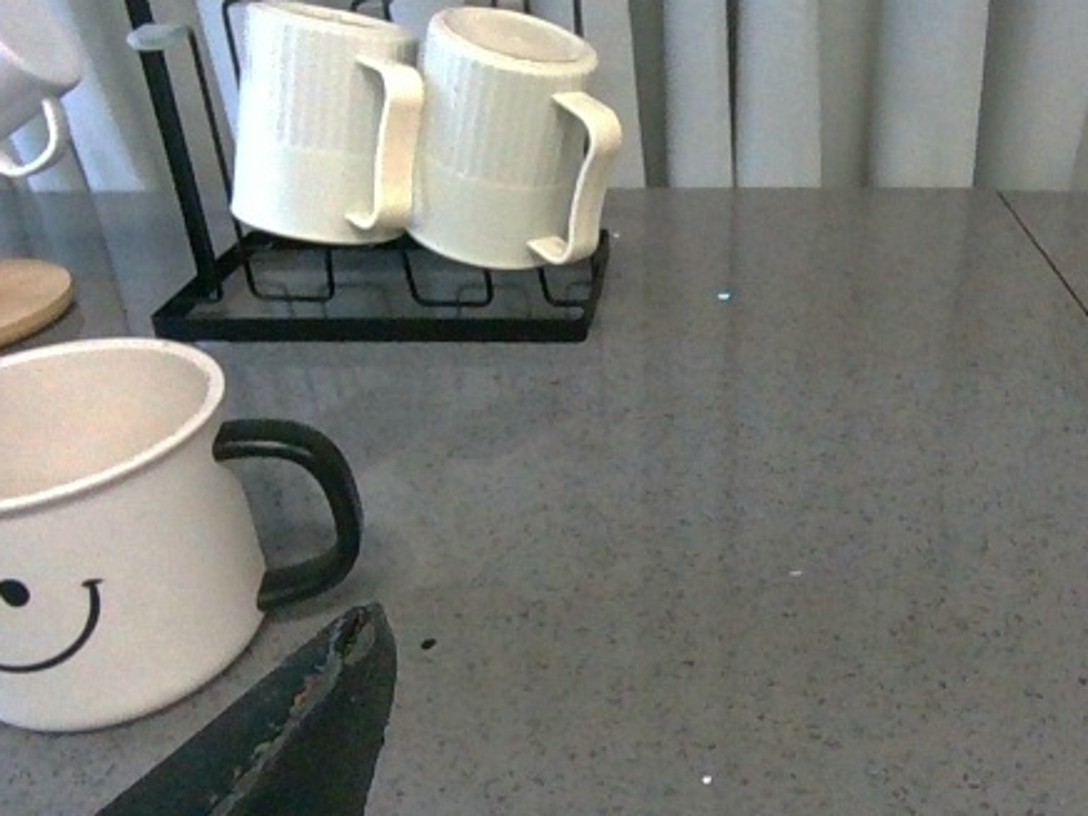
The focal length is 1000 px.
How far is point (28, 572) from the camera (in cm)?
25.1
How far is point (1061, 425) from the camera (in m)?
0.434
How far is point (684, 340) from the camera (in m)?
0.512
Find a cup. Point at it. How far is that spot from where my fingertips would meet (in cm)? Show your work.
Where the fingertips would meet: pixel (763, 624), depth ~ 10.0 cm
Cup: pixel (58, 525), depth ~ 24.8 cm
Ahead = object depth - fingertip depth = 24.8 - 10.0 = 14.8 cm
Right of the fingertips ~ -16.5 cm
Down from the fingertips ~ 0.9 cm
Total distance = sqrt(ahead**2 + right**2 + down**2) = sqrt(14.8**2 + (-16.5)**2 + 0.9**2) = 22.2 cm
